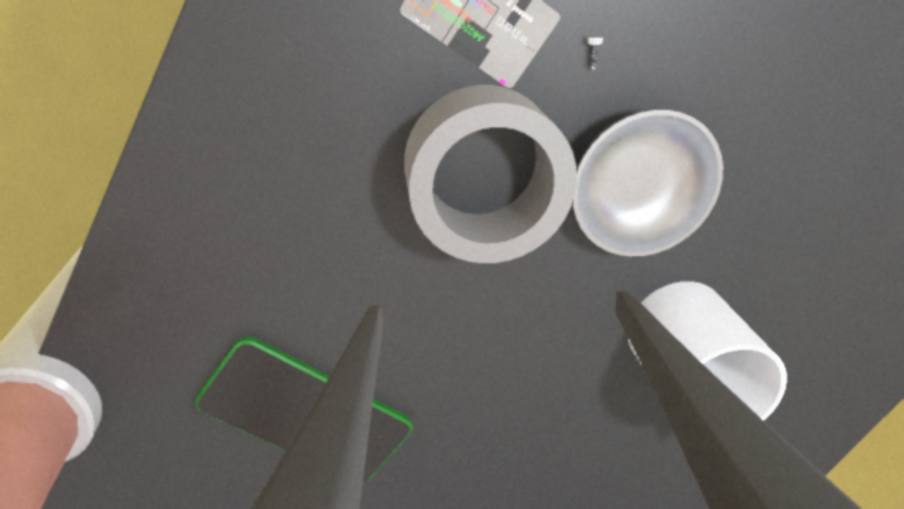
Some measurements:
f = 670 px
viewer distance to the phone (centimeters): 50.7
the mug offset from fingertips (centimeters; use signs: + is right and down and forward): [+17.4, +16.0, +24.9]
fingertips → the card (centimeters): 29.8
